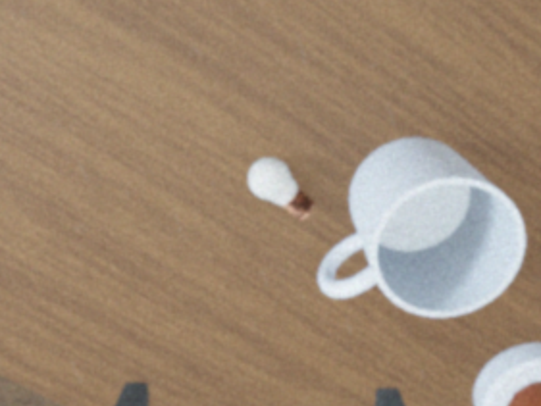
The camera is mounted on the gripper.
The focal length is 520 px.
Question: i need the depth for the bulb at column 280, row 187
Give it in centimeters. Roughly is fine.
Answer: 34 cm

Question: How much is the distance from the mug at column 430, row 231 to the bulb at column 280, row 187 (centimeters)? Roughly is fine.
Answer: 12 cm

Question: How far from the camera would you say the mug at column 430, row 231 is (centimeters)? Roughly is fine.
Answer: 38 cm

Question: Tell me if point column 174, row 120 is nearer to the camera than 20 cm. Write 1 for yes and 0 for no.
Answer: 0

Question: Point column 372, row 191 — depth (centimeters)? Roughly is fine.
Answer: 32 cm

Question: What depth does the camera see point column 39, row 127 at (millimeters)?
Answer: 347 mm

